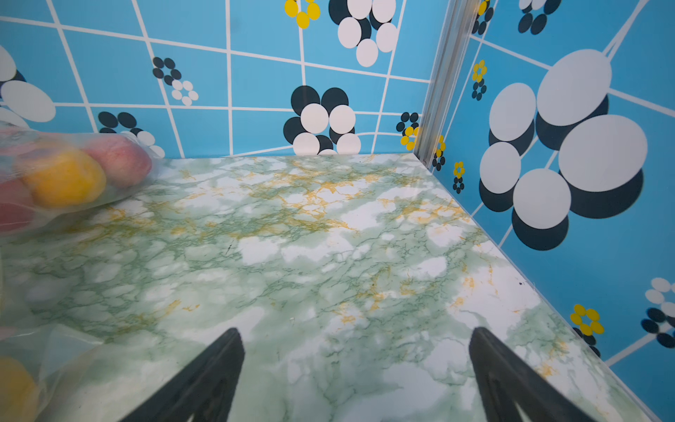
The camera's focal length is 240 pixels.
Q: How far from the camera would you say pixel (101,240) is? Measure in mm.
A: 267
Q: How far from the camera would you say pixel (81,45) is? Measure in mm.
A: 337
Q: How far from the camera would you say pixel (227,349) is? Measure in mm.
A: 83
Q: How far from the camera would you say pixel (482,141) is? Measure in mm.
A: 423
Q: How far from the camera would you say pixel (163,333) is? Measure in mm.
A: 201
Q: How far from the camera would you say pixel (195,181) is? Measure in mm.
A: 367
